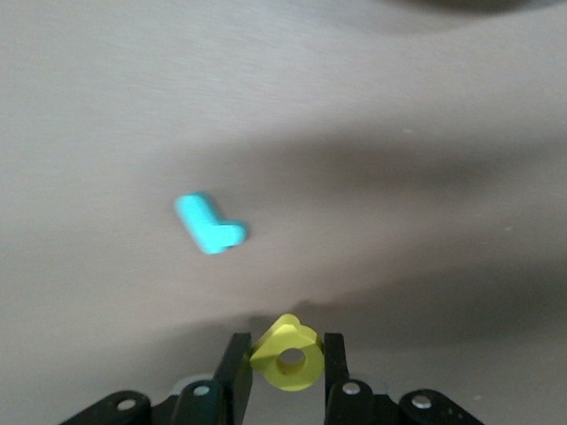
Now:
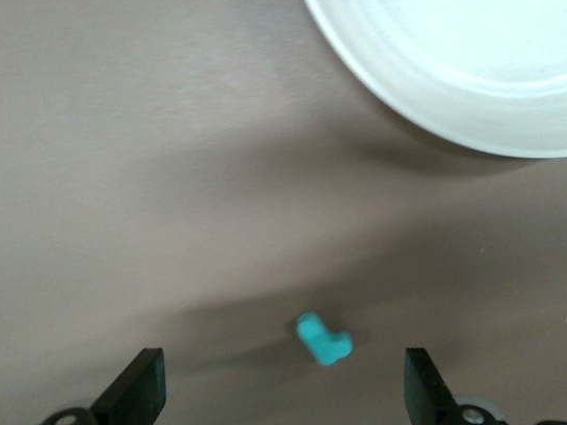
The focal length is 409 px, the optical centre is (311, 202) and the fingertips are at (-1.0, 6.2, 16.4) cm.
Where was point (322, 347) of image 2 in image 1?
[206, 230]
